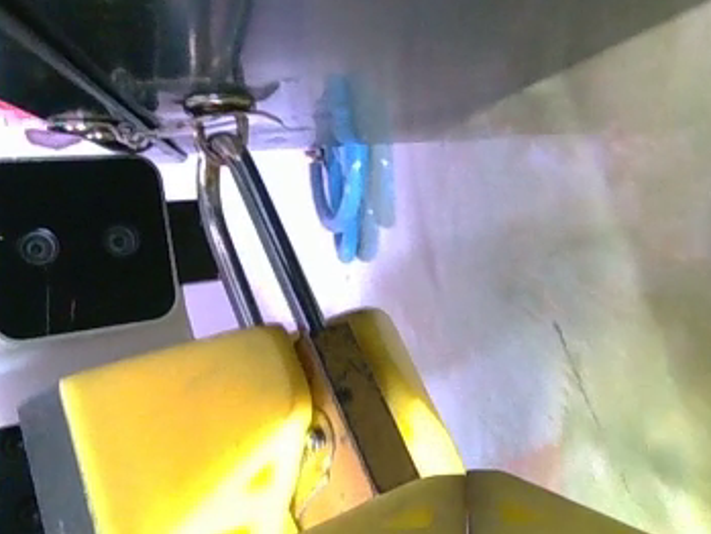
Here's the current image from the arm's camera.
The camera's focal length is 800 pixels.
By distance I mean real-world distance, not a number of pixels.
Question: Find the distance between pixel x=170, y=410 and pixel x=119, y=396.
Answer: Around 0.3 inches

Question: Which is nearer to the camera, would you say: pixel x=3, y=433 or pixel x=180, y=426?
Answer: Pixel x=180, y=426

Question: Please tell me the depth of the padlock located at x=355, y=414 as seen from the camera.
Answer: Around 4.3 inches

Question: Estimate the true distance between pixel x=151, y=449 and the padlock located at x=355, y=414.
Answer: Around 1.1 inches

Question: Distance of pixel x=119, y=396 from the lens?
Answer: Around 4.7 inches

